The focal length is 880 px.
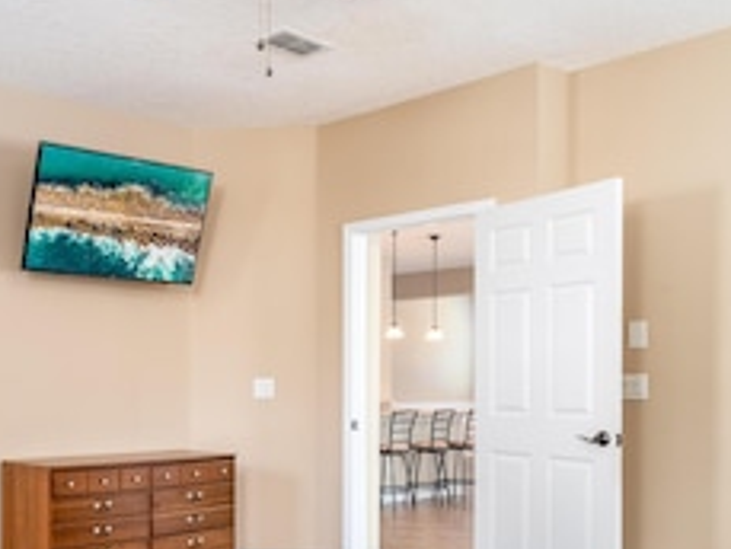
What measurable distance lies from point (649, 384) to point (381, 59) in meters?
1.92

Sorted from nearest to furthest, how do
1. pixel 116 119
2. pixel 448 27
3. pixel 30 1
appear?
pixel 30 1 < pixel 448 27 < pixel 116 119

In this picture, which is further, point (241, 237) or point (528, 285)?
point (241, 237)

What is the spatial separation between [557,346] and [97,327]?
2301mm

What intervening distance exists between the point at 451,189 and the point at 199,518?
6.97 feet

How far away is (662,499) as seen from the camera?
4.34 metres

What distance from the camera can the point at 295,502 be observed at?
5.17 m

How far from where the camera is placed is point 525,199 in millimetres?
4563

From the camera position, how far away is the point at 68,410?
4498mm

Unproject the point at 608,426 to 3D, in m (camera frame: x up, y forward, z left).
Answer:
(-0.65, 4.02, -0.95)

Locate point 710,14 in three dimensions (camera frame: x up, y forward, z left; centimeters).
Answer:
(101, 428, -130)

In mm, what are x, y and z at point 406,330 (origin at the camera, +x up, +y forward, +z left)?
(-748, 11804, -428)

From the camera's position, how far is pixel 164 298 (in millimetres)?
5082

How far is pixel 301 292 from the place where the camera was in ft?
17.7

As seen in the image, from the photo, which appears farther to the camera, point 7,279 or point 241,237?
point 241,237

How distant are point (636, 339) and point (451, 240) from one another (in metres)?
5.27

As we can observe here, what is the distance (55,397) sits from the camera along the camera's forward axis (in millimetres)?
4445

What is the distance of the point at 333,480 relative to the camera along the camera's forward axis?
514 cm

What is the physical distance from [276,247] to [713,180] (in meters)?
2.21

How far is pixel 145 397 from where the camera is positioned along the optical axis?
491 centimetres

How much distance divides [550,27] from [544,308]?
1179 millimetres

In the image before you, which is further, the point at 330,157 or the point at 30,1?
the point at 330,157

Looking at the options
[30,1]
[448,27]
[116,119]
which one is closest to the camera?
[30,1]
